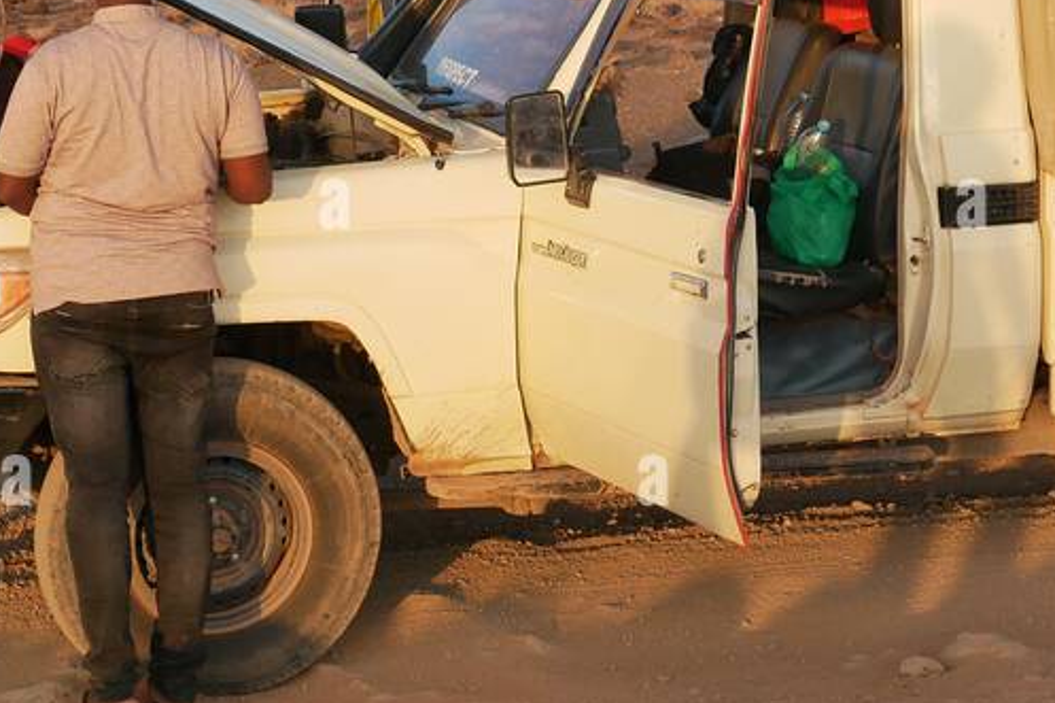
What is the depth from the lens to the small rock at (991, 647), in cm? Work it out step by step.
Opposite edges: (941, 653), (1028, 650)
Physical size across the view ≈ 24.1 cm
Size in pixels = √((1028 - 941)² + (653 - 650)²) = 87 px
Focal length ≈ 2290 px
Distance from the camera = focal length × physical size / size in pixels = 2290 × 24.1 / 87 = 634.4 cm
